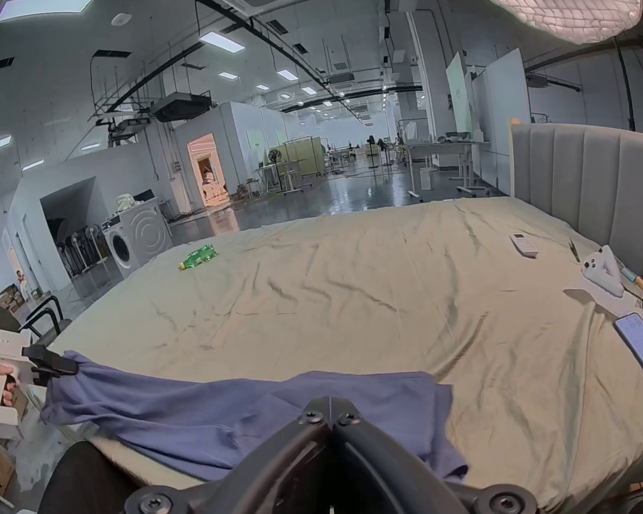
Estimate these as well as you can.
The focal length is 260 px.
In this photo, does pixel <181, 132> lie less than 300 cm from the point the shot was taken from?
no
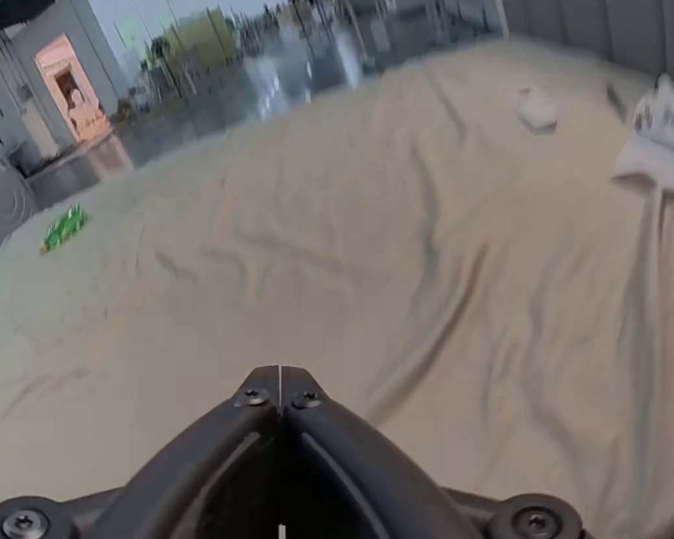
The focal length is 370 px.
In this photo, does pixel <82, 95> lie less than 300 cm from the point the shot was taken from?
no
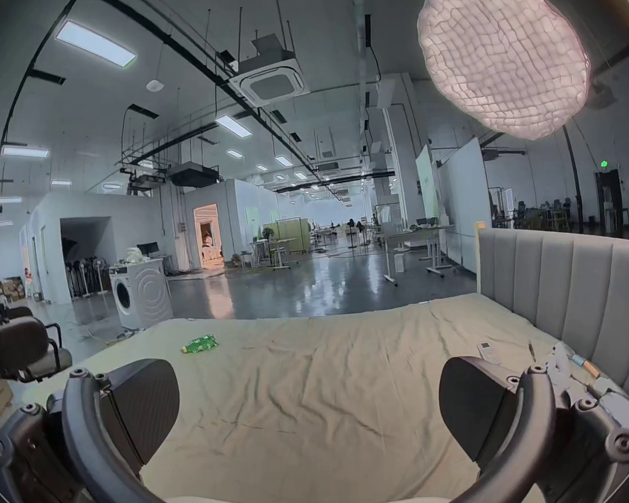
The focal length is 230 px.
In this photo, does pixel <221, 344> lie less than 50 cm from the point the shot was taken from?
no
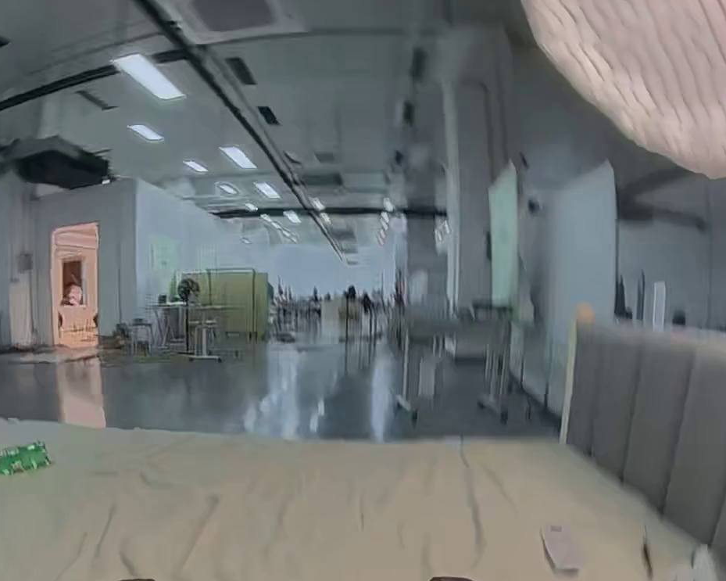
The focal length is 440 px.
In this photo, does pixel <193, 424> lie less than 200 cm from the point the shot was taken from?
no
